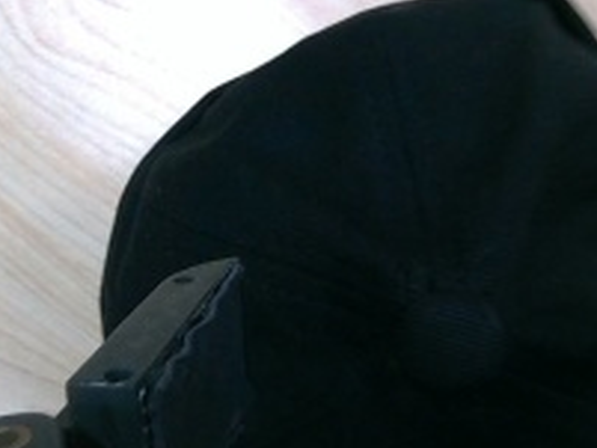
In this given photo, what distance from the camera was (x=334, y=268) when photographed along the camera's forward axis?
0.126 metres

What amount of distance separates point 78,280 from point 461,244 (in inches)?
5.52

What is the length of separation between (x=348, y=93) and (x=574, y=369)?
7.2 centimetres

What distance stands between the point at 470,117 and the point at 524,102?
0.014 metres

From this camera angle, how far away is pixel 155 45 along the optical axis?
234mm

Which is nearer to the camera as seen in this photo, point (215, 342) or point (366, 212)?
point (215, 342)

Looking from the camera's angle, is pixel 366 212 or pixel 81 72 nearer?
pixel 366 212

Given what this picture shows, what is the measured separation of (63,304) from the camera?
0.225 meters

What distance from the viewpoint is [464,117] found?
133 mm

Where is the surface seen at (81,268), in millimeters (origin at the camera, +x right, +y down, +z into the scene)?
(-70, 15, 226)

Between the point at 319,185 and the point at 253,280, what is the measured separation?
2.3 cm

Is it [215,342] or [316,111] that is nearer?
[215,342]

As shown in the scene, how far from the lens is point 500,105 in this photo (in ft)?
0.446

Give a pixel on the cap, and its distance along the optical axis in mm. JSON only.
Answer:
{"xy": [426, 259], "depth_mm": 136}

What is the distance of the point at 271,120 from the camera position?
138mm

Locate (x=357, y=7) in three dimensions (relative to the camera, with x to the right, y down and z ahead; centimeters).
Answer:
(2.2, -7.6, 23.0)

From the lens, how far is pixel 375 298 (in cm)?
13.4

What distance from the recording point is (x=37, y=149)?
0.233 m
